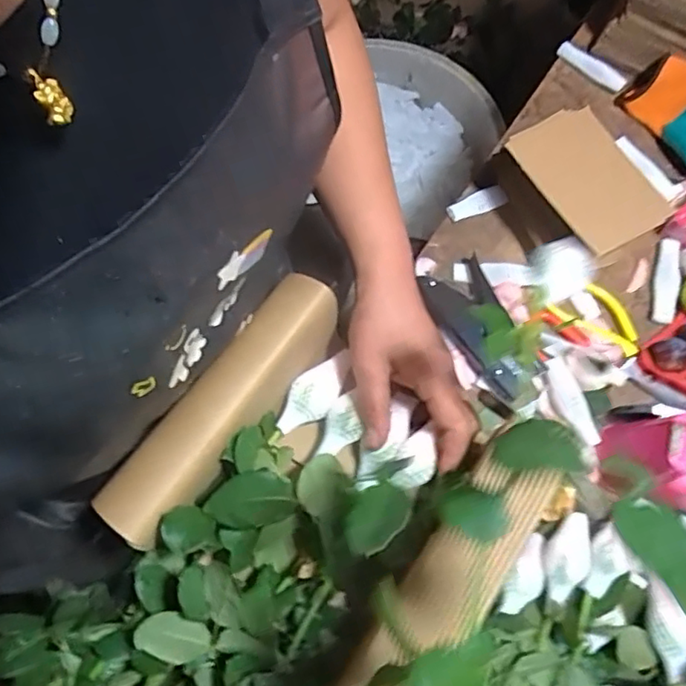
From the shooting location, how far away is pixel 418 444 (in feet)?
1.475

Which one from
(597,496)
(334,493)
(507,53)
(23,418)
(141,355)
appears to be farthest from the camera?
(507,53)

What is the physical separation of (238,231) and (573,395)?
387 millimetres

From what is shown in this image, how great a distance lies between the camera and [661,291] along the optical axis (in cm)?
62.0

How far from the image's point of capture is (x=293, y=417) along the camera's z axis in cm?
45.2

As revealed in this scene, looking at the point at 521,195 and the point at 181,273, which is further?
the point at 521,195

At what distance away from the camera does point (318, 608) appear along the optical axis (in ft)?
1.340

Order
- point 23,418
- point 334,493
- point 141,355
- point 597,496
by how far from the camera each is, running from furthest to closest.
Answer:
point 597,496 > point 334,493 > point 141,355 > point 23,418

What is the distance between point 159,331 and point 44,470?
0.306 ft

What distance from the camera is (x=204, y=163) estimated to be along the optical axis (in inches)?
10.45

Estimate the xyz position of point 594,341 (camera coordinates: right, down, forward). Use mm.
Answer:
(254, -1, 595)

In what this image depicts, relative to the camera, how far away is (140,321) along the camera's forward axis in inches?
11.33

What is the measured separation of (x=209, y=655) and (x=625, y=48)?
0.768 meters

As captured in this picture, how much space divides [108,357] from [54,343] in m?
0.032

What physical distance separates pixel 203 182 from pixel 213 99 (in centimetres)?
3.7

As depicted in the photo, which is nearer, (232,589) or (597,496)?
(232,589)

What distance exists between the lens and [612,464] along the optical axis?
0.511 m

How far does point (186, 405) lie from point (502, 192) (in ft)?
1.420

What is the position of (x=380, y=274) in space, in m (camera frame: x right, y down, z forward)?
(0.028, -0.051, 0.437)

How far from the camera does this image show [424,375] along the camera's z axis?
0.419 m

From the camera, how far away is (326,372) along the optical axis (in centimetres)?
46.3

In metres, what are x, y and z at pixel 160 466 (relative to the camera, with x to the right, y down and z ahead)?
(-0.120, 0.081, 0.385)

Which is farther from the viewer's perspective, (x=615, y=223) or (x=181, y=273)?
(x=615, y=223)
